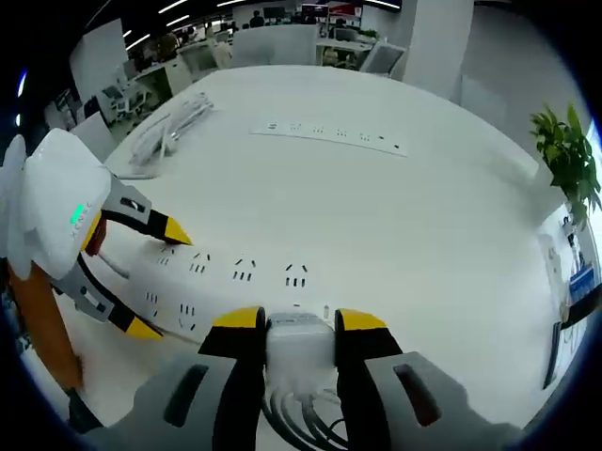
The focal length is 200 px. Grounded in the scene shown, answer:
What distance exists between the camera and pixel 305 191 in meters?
0.244

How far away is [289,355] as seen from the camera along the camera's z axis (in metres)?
0.077

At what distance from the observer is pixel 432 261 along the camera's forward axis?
193 millimetres

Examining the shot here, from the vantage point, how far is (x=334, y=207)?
0.231m

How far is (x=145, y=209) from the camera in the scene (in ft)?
0.455

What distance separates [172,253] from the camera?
0.175 m

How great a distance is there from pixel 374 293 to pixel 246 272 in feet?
0.405

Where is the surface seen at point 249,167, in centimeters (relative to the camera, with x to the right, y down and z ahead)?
(-7.2, -8.3, 26.7)

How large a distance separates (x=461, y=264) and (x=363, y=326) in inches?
8.07

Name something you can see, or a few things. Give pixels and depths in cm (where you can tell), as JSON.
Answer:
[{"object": "potted plant", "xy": [565, 150]}, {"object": "charger", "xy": [301, 342], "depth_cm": 8.0}, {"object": "power strip", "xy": [235, 274], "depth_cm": 16.6}]

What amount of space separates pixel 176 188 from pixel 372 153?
0.309 metres

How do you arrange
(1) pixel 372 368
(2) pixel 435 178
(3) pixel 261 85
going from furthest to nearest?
1. (3) pixel 261 85
2. (2) pixel 435 178
3. (1) pixel 372 368

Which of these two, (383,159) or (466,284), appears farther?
(383,159)

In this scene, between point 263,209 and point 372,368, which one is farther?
point 263,209

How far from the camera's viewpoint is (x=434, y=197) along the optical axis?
0.244 meters

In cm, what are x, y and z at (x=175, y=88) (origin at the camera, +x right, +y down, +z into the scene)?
(-167.2, -184.3, 178.4)

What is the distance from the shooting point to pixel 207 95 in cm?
45.8

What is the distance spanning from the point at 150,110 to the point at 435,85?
3.813 meters
